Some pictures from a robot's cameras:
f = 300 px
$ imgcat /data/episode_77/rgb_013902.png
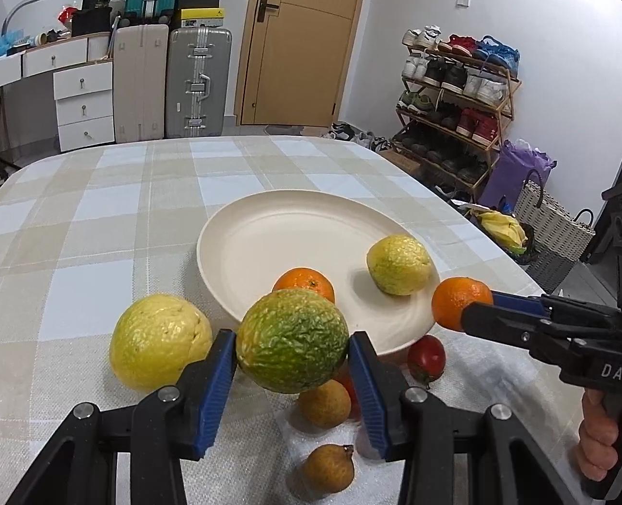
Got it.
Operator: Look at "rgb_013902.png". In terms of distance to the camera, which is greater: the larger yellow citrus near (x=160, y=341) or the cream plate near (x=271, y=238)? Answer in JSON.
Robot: {"estimate": "cream plate"}
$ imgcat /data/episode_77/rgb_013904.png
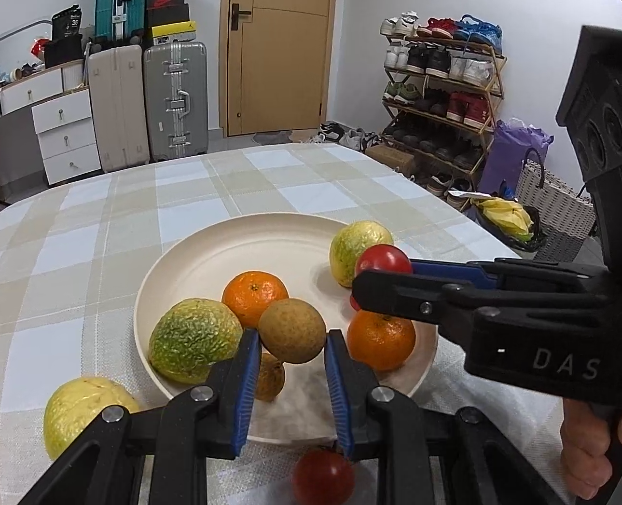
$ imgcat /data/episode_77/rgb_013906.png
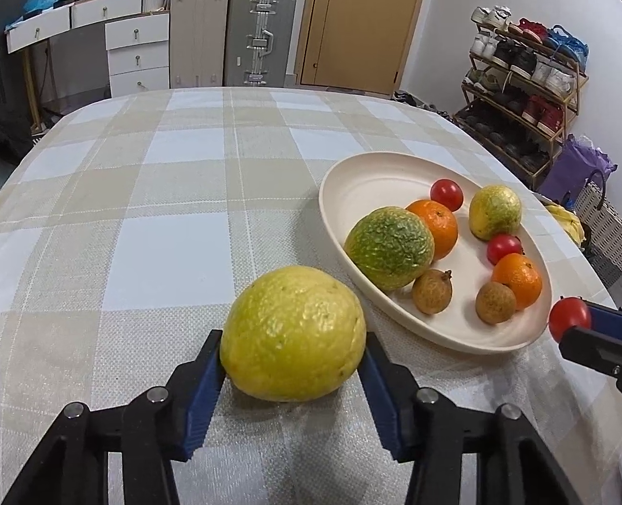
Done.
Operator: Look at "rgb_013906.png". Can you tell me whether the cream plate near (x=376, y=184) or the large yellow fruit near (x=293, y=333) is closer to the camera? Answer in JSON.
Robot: {"estimate": "large yellow fruit"}
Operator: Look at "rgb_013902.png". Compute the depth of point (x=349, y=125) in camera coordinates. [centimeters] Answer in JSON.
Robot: {"estimate_cm": 304.3}
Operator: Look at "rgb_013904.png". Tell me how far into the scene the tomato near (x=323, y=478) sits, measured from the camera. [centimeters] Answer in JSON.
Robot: {"estimate_cm": 11.1}
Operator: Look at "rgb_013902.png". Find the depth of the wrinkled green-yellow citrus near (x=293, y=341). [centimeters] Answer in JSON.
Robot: {"estimate_cm": 10.8}
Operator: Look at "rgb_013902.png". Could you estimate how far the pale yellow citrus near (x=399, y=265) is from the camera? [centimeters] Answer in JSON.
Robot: {"estimate_cm": 25.5}
